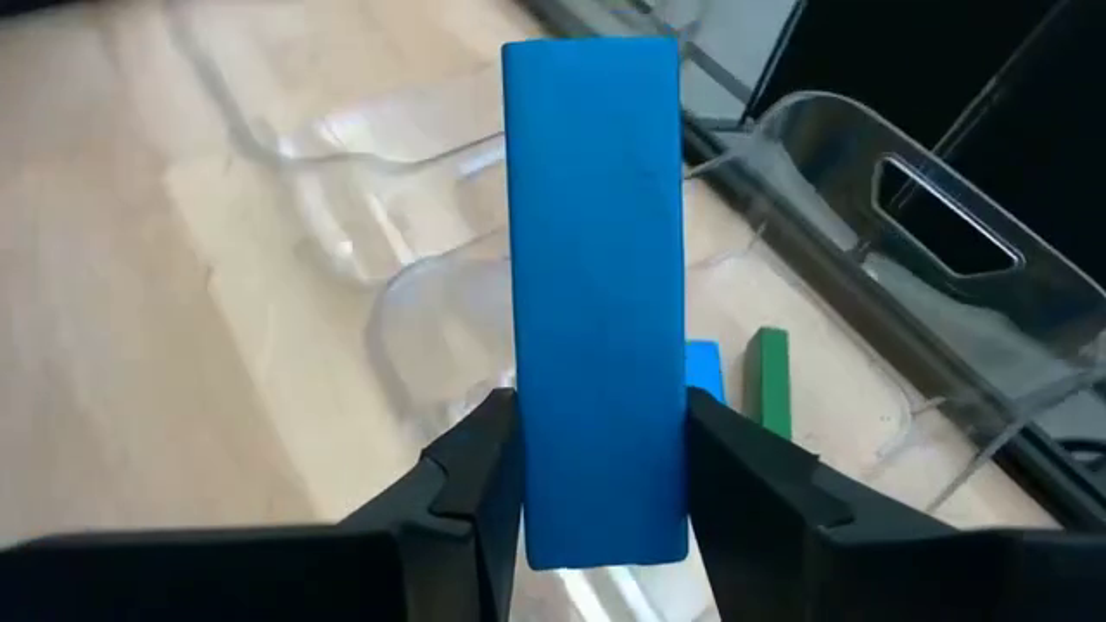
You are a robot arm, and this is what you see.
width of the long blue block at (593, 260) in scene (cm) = 2.9
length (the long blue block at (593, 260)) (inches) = 3.5
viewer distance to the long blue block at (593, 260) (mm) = 94
